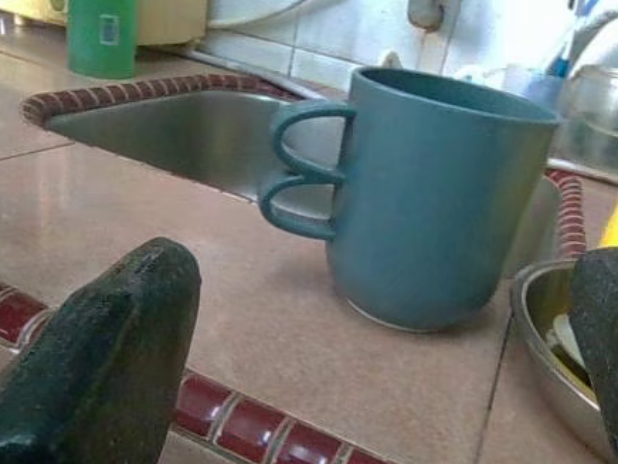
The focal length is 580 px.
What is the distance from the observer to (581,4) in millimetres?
521

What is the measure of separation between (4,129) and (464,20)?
49.2cm

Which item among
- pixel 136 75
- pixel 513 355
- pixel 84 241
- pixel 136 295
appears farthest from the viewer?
pixel 136 75

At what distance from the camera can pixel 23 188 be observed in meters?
0.309

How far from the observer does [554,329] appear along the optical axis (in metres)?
0.224

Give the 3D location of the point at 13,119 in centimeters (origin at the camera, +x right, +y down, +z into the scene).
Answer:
(-20.3, -7.7, 40.5)

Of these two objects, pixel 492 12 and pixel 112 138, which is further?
pixel 492 12

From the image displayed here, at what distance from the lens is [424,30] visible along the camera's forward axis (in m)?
0.670

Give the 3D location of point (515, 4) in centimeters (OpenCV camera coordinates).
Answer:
(22.8, -25.0, 62.2)

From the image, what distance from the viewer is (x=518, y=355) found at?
235 millimetres

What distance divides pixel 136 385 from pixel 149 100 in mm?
541

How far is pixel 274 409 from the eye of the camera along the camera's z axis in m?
0.188

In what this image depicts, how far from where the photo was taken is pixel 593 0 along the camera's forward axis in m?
0.520

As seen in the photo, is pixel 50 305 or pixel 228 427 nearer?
pixel 228 427

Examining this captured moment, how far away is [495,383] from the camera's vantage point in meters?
0.217

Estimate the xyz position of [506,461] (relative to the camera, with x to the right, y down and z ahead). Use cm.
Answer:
(6.4, 7.5, 18.1)

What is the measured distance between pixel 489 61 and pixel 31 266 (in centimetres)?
56.2

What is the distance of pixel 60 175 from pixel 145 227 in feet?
0.263

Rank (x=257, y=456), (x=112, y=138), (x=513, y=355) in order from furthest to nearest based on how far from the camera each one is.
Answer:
(x=112, y=138)
(x=513, y=355)
(x=257, y=456)

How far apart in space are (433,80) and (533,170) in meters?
0.074

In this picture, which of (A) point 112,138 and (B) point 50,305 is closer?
(B) point 50,305

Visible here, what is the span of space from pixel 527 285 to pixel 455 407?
67 mm

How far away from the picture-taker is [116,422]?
66 mm
